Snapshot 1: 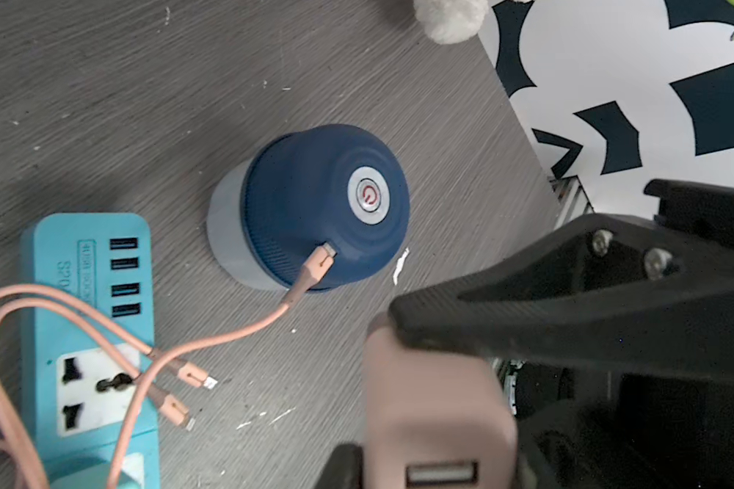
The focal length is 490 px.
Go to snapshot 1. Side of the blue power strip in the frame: left.
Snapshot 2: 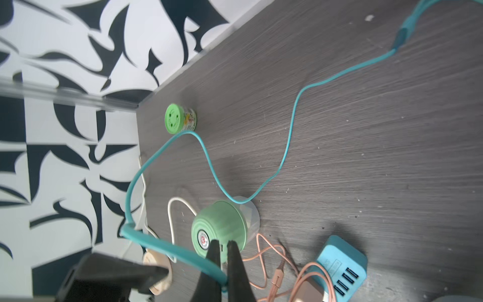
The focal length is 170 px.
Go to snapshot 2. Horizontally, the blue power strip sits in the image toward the right.
